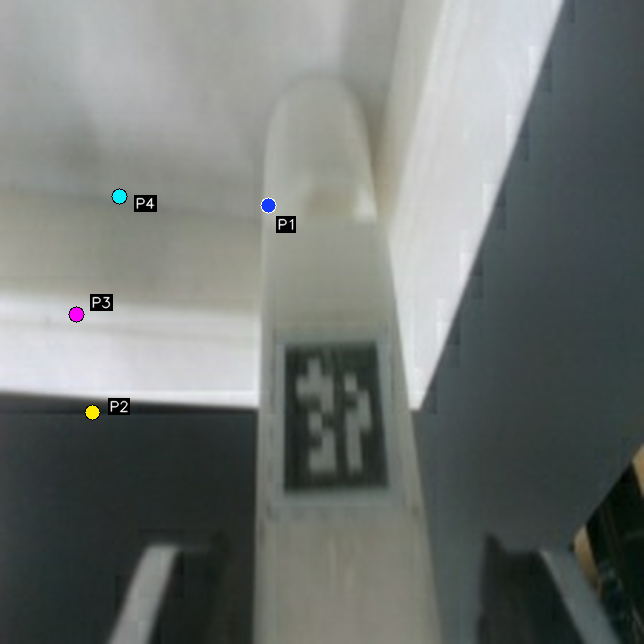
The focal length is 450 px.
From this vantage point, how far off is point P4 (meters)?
That's 0.144 meters.

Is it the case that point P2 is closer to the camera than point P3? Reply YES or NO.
NO.

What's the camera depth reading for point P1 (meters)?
I'd estimate 0.122 meters.

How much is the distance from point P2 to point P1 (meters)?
Somewhere around 0.121 meters.

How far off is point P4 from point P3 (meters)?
Approximately 0.025 meters.

